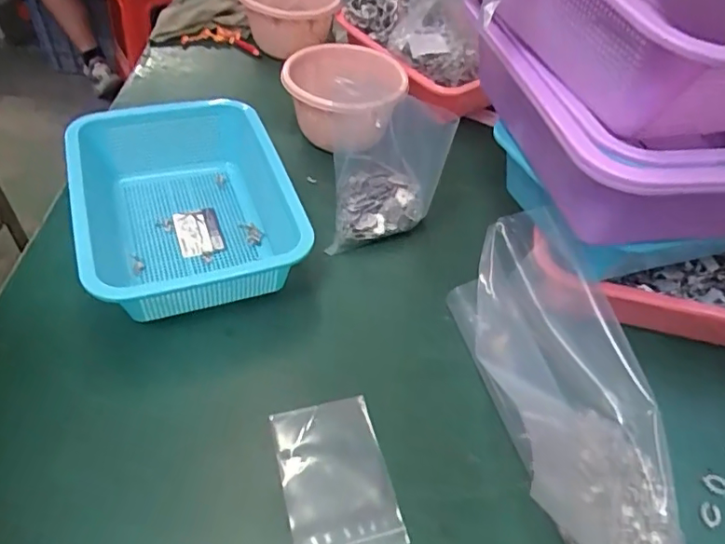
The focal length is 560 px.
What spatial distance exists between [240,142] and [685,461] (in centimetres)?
51.8

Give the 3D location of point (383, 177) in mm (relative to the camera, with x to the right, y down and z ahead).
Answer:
(23, -103, 605)

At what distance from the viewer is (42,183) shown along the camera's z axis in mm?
1571

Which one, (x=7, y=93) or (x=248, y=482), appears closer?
(x=248, y=482)

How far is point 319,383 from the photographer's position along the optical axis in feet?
1.591

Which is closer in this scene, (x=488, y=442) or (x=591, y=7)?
(x=591, y=7)

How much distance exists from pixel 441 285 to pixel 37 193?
1.436 metres

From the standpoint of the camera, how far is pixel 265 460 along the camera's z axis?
0.430 metres

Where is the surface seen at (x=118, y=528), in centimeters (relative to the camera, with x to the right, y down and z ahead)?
(-16.9, 17.8, 38.6)

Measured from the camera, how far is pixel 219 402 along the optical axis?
0.458 meters

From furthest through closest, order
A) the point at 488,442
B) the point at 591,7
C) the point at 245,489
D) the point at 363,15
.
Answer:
the point at 363,15, the point at 488,442, the point at 245,489, the point at 591,7

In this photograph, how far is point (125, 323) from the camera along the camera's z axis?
491 millimetres

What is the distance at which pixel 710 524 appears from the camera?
1.383 ft

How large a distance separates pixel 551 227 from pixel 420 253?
15.0 cm

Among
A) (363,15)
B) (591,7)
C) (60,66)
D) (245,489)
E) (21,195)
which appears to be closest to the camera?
(591,7)

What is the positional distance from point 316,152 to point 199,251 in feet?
0.697

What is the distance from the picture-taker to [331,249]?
585mm

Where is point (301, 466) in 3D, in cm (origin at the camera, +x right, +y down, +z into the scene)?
(-4.7, 15.0, 43.0)

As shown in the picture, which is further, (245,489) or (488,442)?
(488,442)

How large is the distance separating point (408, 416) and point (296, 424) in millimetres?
96

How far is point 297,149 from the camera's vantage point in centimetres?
70.0

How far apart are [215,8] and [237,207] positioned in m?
0.387

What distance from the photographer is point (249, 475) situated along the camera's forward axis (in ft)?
1.381
